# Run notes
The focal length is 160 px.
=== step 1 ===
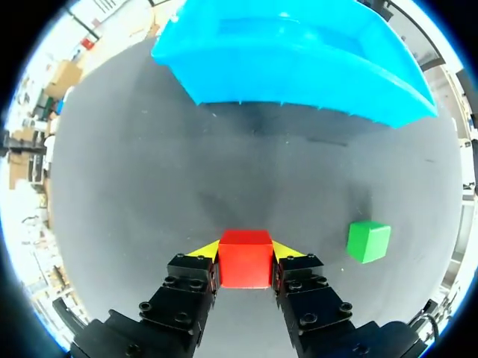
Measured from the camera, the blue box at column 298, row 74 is 7.5 centimeters away.
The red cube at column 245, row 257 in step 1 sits 8.2 centimeters from the camera.
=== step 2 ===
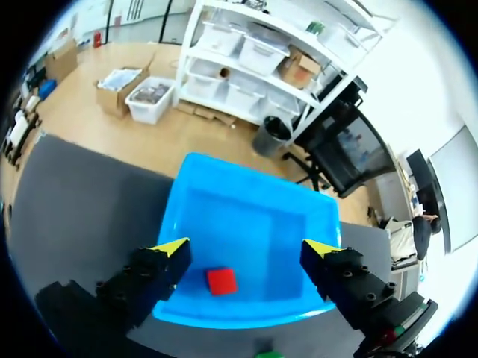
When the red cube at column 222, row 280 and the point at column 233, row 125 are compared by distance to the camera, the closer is the red cube at column 222, row 280.
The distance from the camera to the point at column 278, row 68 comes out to 98.4 centimeters.
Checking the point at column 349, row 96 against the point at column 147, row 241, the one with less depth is the point at column 147, row 241.
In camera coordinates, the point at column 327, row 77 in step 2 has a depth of 111.6 centimeters.
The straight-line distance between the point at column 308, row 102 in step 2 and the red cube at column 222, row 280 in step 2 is 124.3 centimeters.
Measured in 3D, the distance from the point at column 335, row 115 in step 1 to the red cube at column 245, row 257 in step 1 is 13.7 centimeters.
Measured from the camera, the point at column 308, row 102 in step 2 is 102.8 centimeters away.
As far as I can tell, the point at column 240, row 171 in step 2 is 17.5 centimeters from the camera.
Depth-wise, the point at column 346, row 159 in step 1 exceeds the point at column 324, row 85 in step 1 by 3.6 centimeters.
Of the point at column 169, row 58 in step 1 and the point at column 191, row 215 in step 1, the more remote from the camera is the point at column 191, row 215 in step 1.
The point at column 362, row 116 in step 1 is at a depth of 11.4 centimeters.
